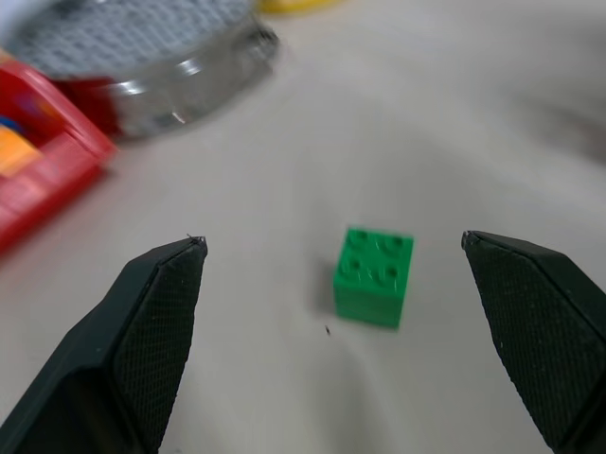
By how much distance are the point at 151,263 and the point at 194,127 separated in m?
0.25

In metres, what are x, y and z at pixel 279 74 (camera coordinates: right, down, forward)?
(-0.021, -0.136, 0.329)

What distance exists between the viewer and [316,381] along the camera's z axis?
166mm

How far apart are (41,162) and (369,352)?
224mm

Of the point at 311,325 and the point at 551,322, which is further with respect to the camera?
the point at 311,325

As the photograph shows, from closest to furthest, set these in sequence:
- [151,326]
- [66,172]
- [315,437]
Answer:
[151,326]
[315,437]
[66,172]

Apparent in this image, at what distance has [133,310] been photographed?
2.51 inches

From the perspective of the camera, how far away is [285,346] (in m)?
0.18

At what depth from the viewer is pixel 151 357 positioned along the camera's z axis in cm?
6.7

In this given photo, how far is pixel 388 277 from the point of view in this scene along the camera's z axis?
0.502 ft

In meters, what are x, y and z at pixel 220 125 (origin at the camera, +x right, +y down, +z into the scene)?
(-0.066, -0.082, 0.298)

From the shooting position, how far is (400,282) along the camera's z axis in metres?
0.15

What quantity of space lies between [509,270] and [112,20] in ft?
1.31

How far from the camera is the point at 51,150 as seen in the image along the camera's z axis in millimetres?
233

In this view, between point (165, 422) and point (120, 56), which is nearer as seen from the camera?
point (165, 422)

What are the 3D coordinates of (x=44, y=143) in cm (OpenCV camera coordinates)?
(-18.2, -6.0, 25.9)

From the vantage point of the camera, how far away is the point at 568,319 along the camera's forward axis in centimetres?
6.3

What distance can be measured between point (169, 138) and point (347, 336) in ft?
0.69

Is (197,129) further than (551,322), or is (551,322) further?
(197,129)

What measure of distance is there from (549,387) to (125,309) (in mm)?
77

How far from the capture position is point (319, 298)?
0.19 m

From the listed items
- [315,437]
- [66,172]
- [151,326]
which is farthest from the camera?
[66,172]

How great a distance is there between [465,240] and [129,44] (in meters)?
0.33
